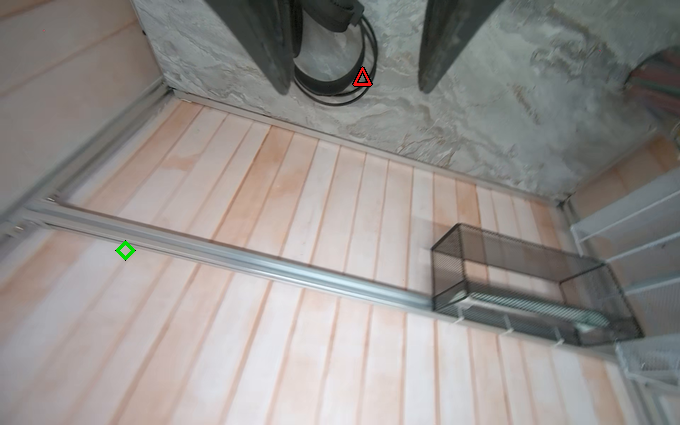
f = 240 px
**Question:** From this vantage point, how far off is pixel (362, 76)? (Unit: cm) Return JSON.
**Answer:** {"value_cm": 51.8}

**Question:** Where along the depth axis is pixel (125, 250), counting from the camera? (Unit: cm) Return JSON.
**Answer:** {"value_cm": 44.2}

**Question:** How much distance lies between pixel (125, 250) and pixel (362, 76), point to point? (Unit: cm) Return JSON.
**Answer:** {"value_cm": 56.8}

